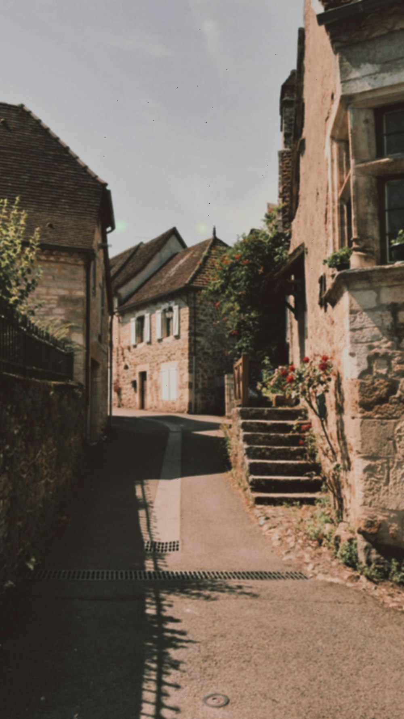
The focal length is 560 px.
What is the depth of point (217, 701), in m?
3.094
